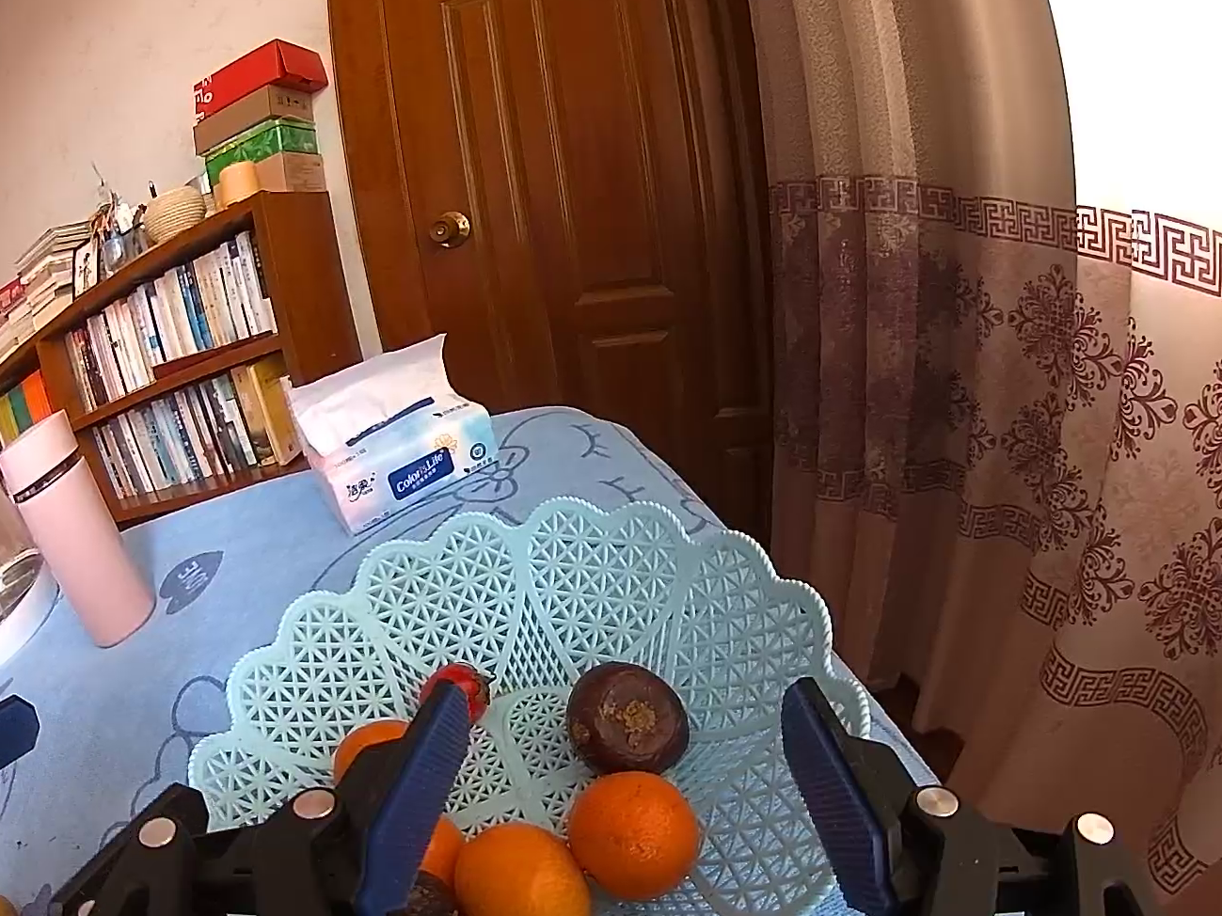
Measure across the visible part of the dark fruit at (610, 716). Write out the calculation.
Real size ≈ 4.1 cm
Opposite edges: (566, 716), (687, 718)
Apparent size = √((687 − 566)² + (718 − 716)²) = 121 px
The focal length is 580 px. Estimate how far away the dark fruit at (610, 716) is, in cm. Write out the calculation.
Depth = focal length × real size / apparent size = 580 × 4.1 / 121 = 19.7 cm
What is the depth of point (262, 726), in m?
0.179
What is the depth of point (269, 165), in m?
0.736
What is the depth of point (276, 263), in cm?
77.0
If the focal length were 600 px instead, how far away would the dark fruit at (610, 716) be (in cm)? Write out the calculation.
Depth = focal length × real size / apparent size = 600 × 4.1 / 121 = 20.3 cm
